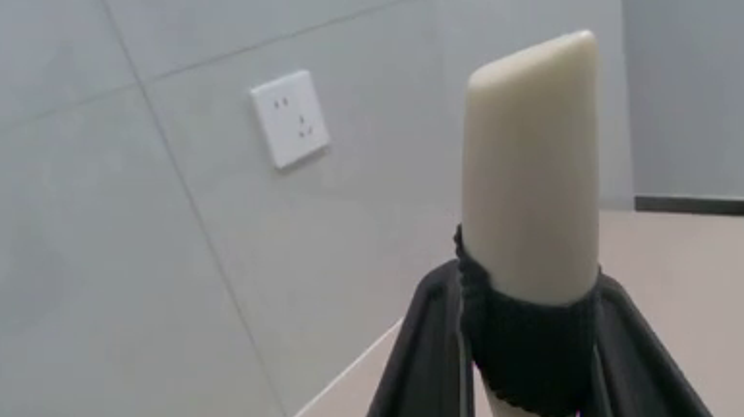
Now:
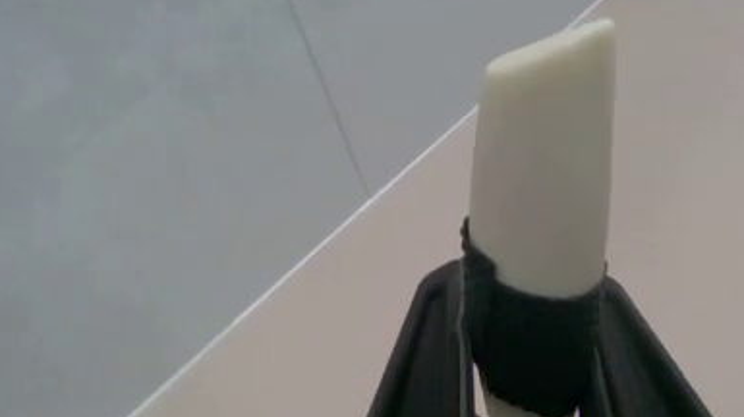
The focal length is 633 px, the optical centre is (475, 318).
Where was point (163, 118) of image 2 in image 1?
[84, 374]
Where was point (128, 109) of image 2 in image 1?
[51, 370]
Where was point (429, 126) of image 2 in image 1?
[345, 345]
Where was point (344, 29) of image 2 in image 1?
[265, 275]
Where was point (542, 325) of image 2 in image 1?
on the gripper
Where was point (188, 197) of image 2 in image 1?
out of view
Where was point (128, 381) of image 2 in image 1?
out of view
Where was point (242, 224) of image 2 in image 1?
out of view
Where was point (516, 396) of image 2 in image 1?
on the gripper
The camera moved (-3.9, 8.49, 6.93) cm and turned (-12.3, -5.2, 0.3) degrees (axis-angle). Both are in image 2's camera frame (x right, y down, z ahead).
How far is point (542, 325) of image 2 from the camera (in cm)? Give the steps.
Match in image 1: it moves with the camera, so can't triangulate
Estimated depth ≈ 8.8 cm
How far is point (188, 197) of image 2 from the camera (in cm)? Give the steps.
Match in image 1: out of view, so can't triangulate
Estimated depth ≈ 50.5 cm
